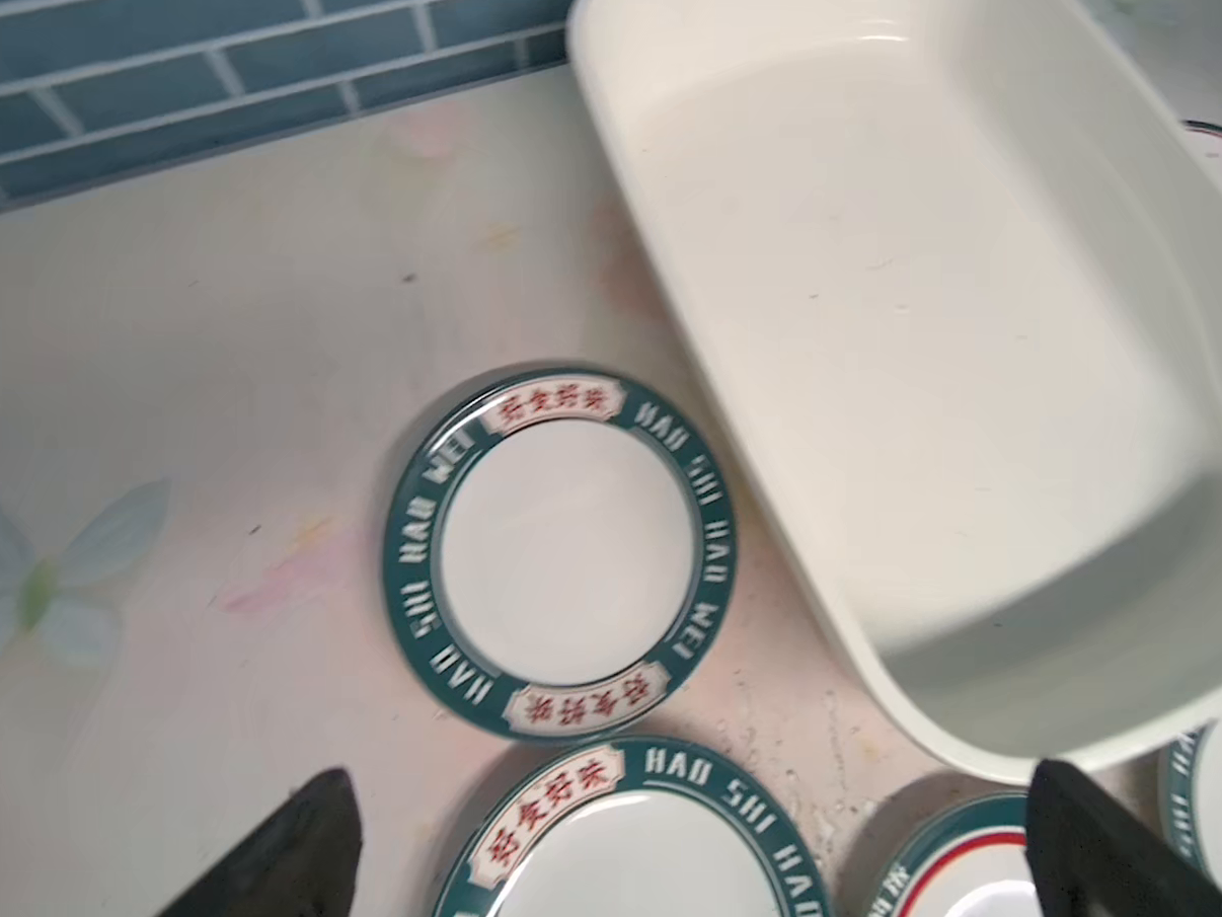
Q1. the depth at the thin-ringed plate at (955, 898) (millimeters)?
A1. 326mm

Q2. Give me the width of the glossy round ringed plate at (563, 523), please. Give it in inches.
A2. 7.0in

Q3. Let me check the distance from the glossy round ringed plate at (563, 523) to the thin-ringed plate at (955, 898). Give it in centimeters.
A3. 25.6cm

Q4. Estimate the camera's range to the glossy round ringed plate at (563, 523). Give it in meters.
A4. 0.370m

